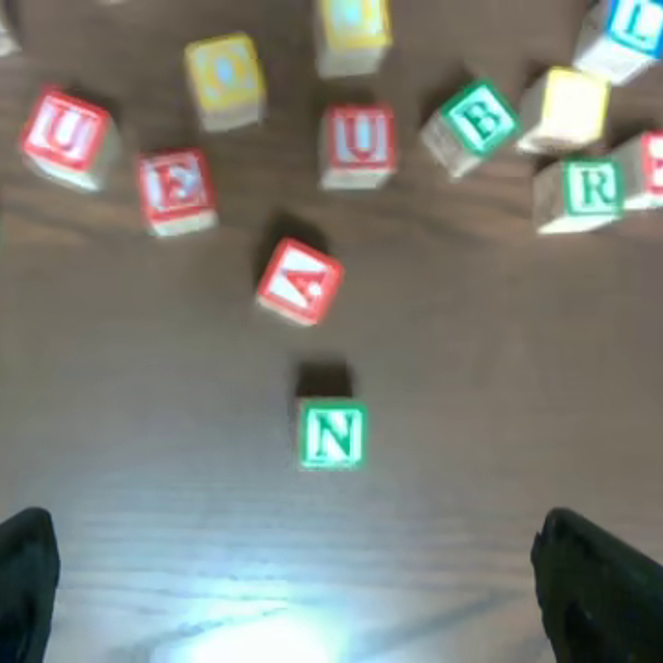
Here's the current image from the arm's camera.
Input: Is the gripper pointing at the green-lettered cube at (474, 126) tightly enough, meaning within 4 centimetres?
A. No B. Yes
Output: A
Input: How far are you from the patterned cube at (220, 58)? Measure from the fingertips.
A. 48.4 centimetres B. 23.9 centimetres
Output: B
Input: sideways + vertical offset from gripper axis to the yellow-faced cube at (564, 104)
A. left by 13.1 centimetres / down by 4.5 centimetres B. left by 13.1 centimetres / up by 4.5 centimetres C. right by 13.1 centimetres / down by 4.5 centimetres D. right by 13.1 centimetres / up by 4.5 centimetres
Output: D
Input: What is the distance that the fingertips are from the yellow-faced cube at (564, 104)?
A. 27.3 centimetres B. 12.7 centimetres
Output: A
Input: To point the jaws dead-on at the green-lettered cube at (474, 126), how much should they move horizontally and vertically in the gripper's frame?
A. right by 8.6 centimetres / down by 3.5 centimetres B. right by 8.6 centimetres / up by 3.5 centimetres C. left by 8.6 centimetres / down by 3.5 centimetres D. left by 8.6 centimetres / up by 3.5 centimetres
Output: B
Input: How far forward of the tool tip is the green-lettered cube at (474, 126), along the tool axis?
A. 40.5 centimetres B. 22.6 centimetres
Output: B
